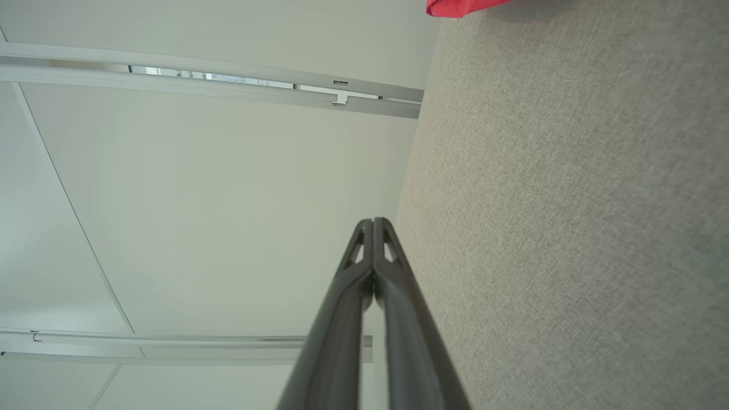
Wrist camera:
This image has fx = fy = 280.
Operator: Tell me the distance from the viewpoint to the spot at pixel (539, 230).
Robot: It's 18cm away.
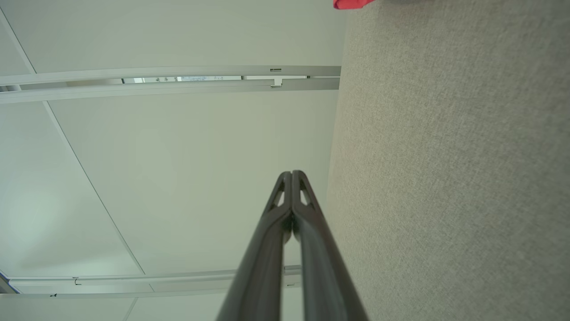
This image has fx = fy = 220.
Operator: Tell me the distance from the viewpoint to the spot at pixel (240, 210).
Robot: It's 100cm away.
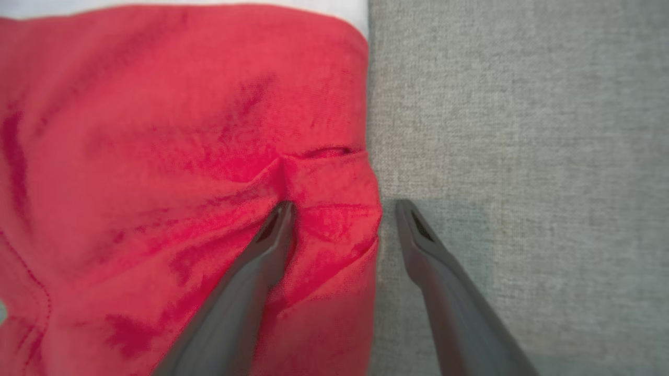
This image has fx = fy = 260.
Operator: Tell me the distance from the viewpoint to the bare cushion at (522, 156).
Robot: It's 9cm away.
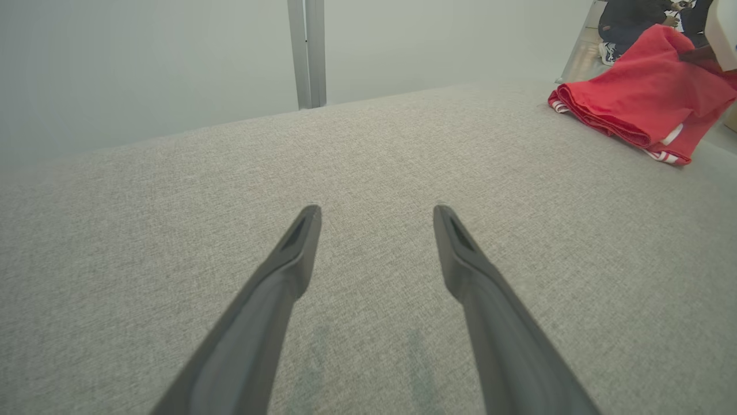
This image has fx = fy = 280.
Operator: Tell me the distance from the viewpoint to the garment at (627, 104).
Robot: It's 35cm away.
